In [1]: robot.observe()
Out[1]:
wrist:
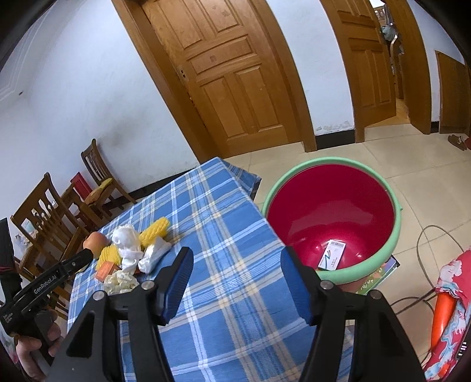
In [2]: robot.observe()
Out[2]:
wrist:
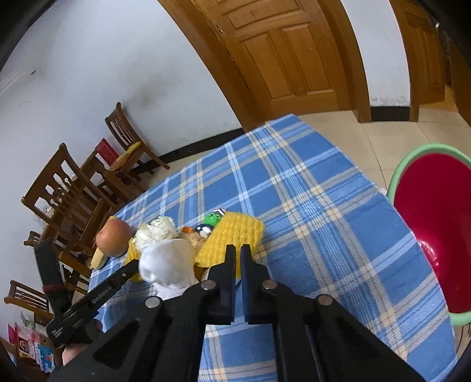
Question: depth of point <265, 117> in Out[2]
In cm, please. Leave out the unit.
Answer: 142.6

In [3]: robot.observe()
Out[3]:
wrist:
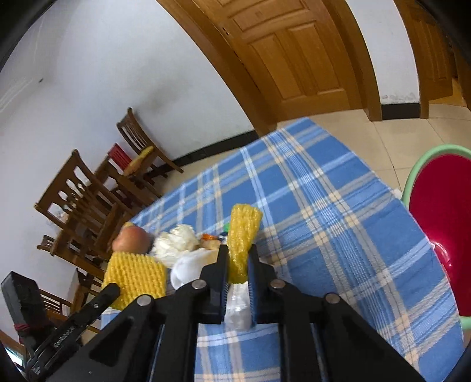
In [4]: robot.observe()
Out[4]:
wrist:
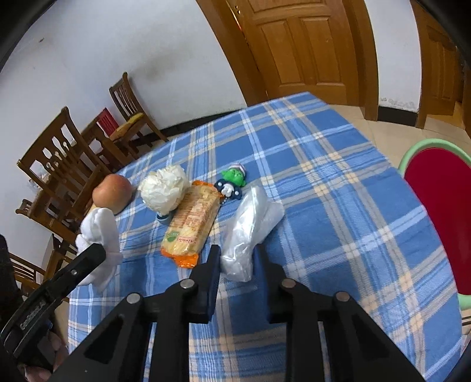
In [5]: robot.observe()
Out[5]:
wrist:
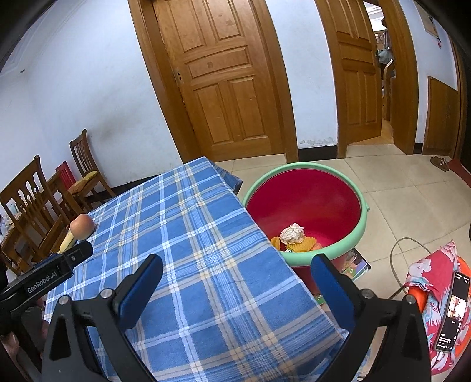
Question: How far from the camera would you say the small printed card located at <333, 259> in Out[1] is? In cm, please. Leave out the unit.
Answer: 40.0

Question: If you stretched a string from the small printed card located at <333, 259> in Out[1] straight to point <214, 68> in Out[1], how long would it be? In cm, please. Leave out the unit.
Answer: 148.6

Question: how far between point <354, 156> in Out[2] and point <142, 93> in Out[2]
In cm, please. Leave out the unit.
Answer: 166.4

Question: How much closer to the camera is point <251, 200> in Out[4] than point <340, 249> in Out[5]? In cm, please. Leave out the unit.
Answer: 8.3

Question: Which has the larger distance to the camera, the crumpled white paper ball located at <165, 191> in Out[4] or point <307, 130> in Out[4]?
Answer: point <307, 130> in Out[4]

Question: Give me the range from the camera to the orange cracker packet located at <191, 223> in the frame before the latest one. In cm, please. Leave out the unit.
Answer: 17.0

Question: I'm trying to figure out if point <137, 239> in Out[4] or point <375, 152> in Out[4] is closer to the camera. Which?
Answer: point <375, 152> in Out[4]

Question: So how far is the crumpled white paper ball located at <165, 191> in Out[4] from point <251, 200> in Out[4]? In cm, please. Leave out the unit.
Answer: 8.2

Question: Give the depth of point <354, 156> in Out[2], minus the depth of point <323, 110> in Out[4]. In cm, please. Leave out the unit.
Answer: 59.8

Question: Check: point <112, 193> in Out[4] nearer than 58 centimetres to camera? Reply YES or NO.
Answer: YES

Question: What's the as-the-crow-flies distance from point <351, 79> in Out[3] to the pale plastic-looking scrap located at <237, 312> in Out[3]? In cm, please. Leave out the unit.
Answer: 146.9

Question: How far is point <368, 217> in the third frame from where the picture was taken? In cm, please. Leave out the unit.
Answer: 14.5

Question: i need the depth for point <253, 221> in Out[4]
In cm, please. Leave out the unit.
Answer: 12.2

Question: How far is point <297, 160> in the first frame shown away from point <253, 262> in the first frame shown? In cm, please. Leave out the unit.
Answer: 123.4

